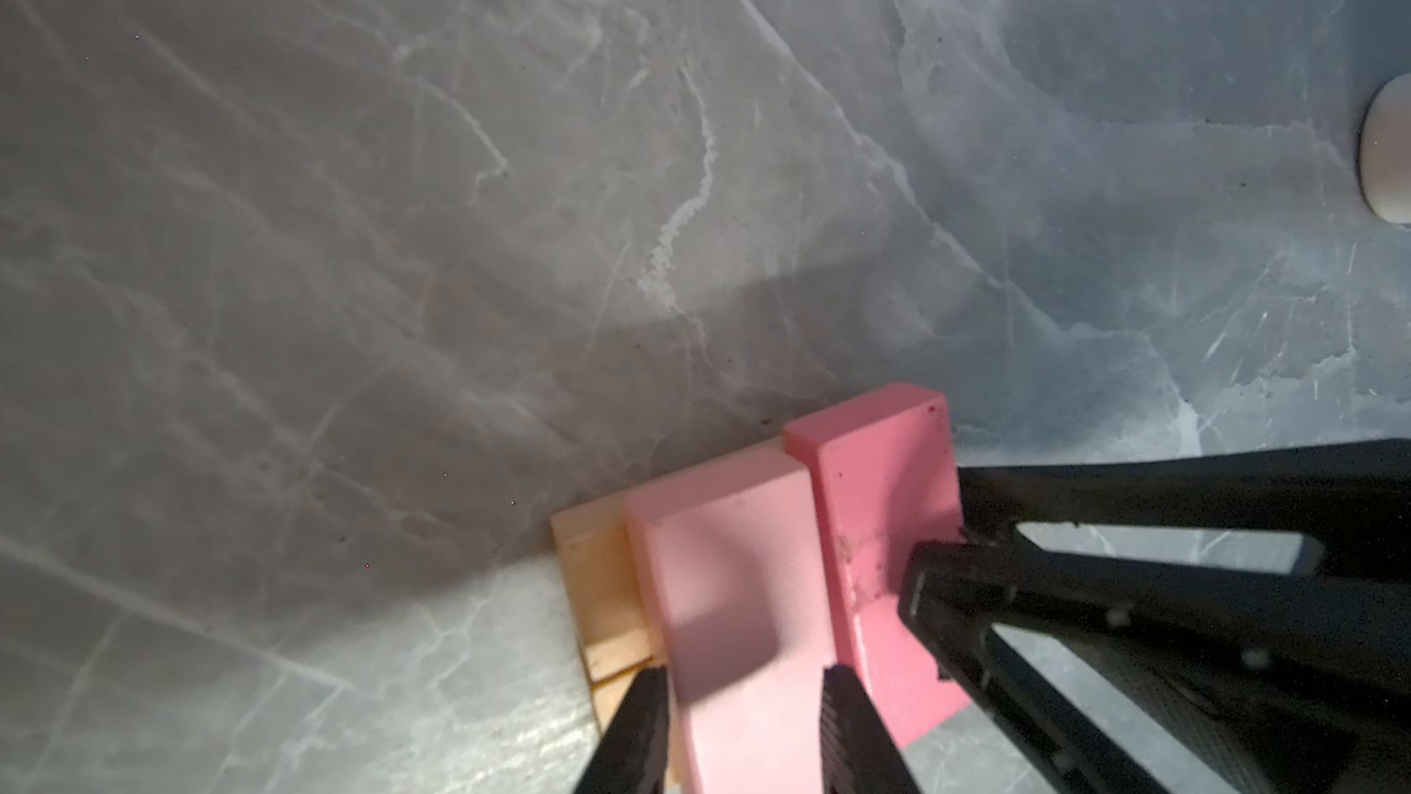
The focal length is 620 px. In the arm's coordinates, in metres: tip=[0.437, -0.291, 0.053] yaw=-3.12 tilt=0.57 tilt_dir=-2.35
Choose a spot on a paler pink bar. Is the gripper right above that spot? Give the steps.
Paler pink bar: at (725, 573)
Going straight down, the gripper lands at: (724, 683)
Offset right in the image ≈ 0.000 m
Offset up in the image ≈ 0.017 m
Image right, in the arm's axes = (cos(yaw), sin(yaw)) = (cos(-3.12), sin(-3.12)) = (-1.000, -0.022)
Image up, in the arm's axes = (-sin(yaw), cos(yaw)) = (0.022, -1.000)
Move = offset right · image right + offset up · image up = 0.000 · (-1.000, -0.022) + 0.017 · (0.022, -1.000) = (0.000, -0.017) m
Goal = tip + move = (0.437, -0.291) + (0.000, -0.017) = (0.437, -0.308) m
Distance to move = √(0.000² + (-0.017)²) = 0.017 m
Lined up (within 0.02 m)? 0.017 < 0.02, so yes
